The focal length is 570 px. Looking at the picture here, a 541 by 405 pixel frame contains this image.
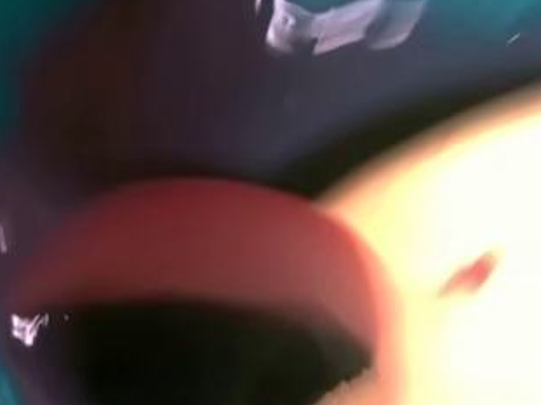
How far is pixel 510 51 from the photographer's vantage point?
0.349ft

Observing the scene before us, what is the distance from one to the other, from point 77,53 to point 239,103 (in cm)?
3.0

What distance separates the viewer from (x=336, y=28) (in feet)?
0.331

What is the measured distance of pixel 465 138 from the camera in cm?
10.7

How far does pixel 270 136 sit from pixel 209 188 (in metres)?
0.015

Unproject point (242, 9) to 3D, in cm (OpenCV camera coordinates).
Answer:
(-0.5, -3.3, 9.8)

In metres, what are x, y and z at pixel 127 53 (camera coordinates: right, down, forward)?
(-0.025, -0.026, 0.099)

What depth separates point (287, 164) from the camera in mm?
109

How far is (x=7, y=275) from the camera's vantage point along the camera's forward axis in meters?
0.108

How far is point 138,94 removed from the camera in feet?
0.332

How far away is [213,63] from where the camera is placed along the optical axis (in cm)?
10.1

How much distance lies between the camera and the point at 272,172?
0.359 feet

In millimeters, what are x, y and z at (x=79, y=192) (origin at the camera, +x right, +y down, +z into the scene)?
(-37, -2, 105)

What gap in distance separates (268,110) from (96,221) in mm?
39

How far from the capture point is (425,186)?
0.356 feet

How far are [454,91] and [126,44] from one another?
0.058 m

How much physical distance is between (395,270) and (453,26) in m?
0.045

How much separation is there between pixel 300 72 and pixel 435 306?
5.3 centimetres
